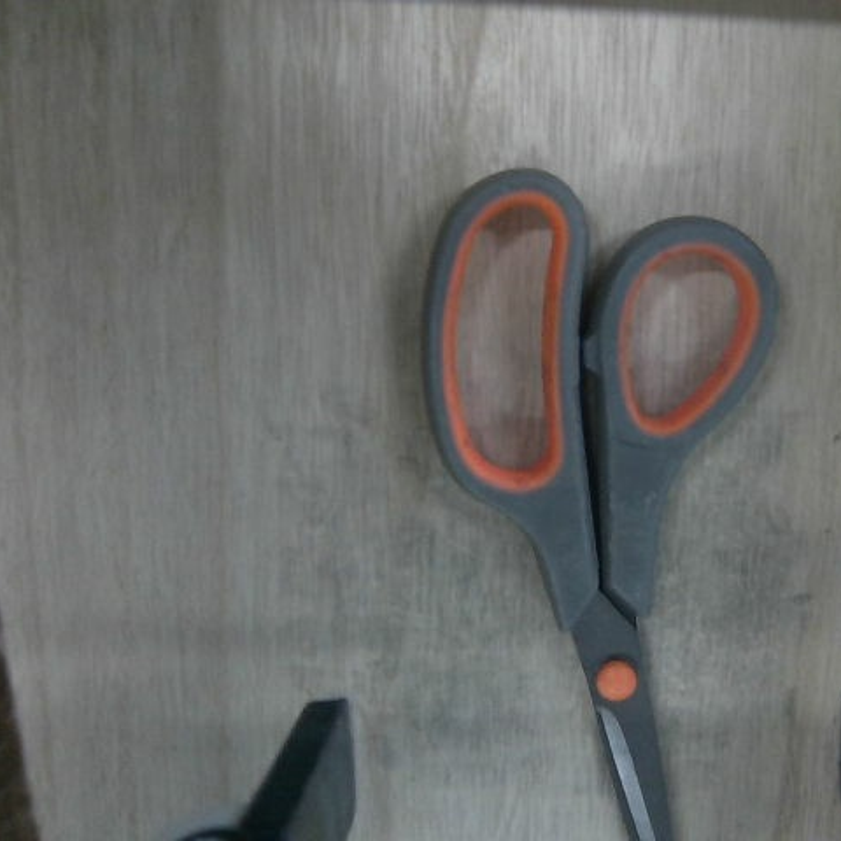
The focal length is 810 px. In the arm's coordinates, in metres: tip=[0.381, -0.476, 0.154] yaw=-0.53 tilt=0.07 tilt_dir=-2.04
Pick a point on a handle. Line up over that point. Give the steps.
Handle: at (642, 447)
Spot straight below the gripper: (581, 638)
Gap right in the picture ≈ 0.015 m
Gap up in the picture ≈ 0.047 m
Picture right, in the arm's axes = (cos(yaw), sin(yaw)) = (cos(-0.53), sin(-0.53)) = (0.863, -0.506)
Picture up, in the arm's axes = (-sin(yaw), cos(yaw)) = (0.506, 0.863)
Move = gap right × picture right + gap up × picture up = 0.015 × (0.863, -0.506) + 0.047 × (0.506, 0.863) = (0.037, 0.033) m
New position = tip + move = (0.381, -0.476) + (0.037, 0.033) = (0.418, -0.443) m
Distance to move = √(0.037² + 0.033²) = 0.050 m
Lined up already (within 0.02 m)? 0.050 ≥ 0.02, so no
